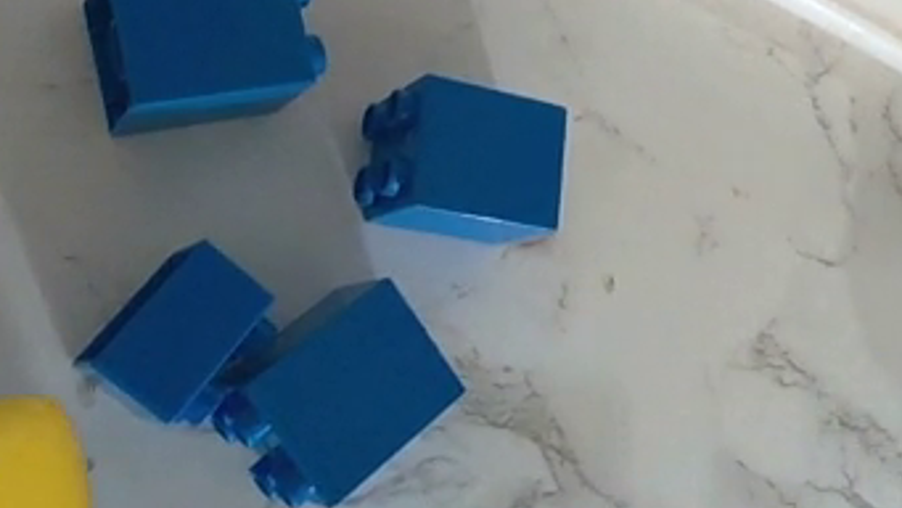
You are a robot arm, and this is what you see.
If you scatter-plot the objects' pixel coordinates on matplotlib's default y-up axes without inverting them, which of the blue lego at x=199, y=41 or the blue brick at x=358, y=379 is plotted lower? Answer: the blue lego
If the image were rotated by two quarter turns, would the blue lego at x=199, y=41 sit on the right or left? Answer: right
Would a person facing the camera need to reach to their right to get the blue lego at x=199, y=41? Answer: yes
